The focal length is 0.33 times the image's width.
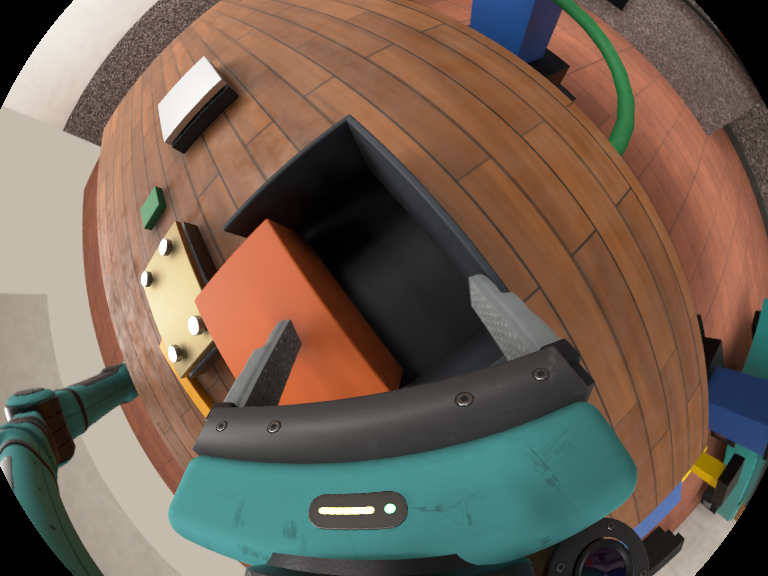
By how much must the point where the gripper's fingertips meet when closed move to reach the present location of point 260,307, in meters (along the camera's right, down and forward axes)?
(-0.087, -0.001, 0.018)

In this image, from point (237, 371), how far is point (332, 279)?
114 mm

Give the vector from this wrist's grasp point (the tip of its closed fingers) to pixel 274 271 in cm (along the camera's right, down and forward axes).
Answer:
(-7.5, -2.7, 1.7)

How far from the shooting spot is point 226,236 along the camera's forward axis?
0.262 metres

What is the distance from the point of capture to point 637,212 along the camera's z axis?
190 mm

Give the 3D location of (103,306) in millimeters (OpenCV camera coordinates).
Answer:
(-3012, 199, 1531)

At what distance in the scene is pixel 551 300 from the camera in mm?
209

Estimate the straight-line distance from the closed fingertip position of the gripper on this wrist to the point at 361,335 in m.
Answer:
0.042

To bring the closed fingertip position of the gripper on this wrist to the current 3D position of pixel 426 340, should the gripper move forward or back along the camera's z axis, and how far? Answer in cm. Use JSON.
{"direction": "forward", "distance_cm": 7.0}

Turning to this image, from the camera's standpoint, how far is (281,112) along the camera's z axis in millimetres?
257

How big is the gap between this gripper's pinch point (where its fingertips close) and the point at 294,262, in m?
0.069

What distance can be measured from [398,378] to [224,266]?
0.538ft

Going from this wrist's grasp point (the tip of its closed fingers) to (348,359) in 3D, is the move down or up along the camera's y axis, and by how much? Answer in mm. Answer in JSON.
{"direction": "down", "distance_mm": 31}

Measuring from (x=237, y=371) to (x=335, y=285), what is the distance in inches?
4.36

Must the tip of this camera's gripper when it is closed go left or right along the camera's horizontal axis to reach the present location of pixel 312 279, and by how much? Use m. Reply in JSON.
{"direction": "left", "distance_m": 0.048}

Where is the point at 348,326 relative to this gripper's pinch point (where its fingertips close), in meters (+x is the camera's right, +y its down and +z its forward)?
(-0.022, 0.012, 0.022)

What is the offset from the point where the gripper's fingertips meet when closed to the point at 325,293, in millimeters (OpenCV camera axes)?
(-40, -11, 27)

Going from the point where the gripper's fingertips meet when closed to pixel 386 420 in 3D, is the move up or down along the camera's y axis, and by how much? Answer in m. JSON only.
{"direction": "down", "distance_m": 0.016}

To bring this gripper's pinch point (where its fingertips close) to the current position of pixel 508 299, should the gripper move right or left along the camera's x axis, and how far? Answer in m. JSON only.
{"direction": "right", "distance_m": 0.060}

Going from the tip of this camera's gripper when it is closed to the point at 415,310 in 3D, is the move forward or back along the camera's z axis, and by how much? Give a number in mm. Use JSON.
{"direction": "forward", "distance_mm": 72}
